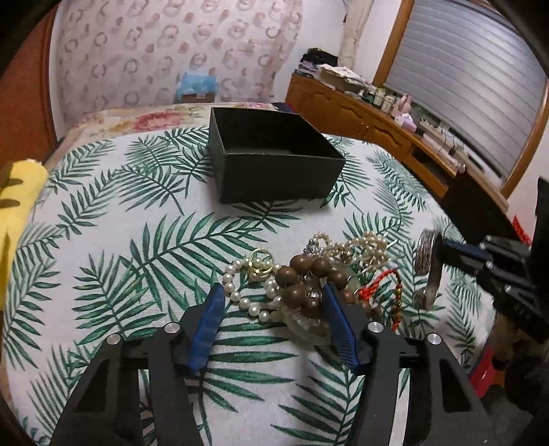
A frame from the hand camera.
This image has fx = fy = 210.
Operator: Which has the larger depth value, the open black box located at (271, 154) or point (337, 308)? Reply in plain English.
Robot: I think the open black box located at (271, 154).
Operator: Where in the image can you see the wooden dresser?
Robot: (377, 127)
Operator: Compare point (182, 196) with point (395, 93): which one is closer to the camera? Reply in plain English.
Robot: Point (182, 196) is closer to the camera.
